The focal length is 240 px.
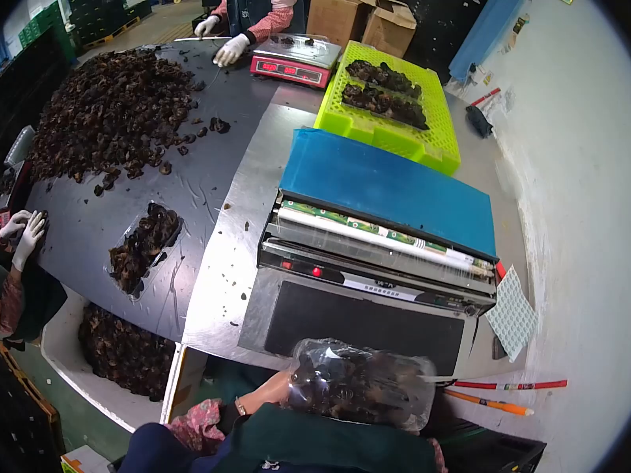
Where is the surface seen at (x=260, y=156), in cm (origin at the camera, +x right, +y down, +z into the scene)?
(-14.9, -22.0, 62.9)

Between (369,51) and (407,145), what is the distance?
46.6 cm

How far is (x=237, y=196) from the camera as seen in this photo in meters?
0.576

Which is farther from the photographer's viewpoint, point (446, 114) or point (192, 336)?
point (446, 114)

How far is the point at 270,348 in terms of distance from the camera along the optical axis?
0.369 m

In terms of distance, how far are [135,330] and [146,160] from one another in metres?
0.637

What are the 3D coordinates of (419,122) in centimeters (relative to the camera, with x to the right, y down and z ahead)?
(25.4, -27.6, 50.3)

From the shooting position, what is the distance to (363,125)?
0.498 meters

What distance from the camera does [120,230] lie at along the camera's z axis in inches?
19.04

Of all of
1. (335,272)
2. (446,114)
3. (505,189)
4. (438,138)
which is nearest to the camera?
(335,272)

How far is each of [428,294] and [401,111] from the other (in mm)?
413

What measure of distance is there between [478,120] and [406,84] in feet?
1.916

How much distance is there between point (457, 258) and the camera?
0.415 m

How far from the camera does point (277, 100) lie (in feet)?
2.399

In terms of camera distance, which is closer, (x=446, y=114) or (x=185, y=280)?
(x=185, y=280)

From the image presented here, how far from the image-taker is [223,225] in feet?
1.781

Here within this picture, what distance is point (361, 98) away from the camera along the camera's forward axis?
0.496 m

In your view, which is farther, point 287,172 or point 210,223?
point 210,223

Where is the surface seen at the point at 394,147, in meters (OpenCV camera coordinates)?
(0.194, -0.218, 0.544)

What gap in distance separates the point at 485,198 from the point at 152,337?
1.189 metres

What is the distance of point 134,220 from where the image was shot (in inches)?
19.18

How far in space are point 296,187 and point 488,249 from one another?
431mm

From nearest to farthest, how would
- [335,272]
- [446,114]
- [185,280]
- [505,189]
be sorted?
[335,272], [185,280], [446,114], [505,189]
